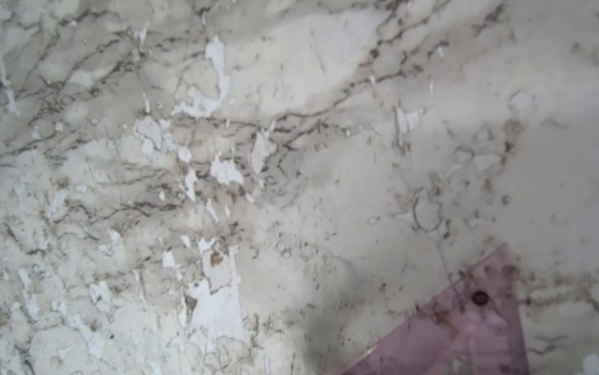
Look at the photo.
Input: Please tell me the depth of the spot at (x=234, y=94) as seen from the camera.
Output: It's 119 millimetres away.
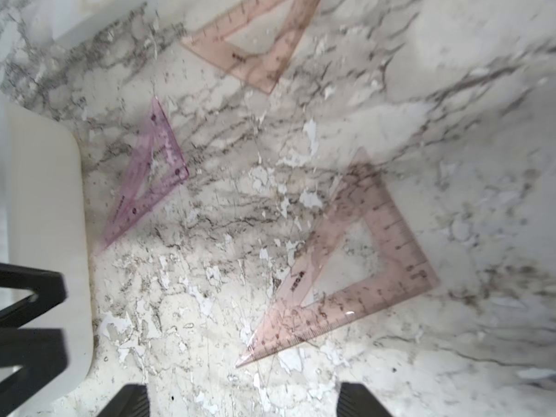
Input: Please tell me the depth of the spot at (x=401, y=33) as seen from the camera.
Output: It's 164 millimetres away.
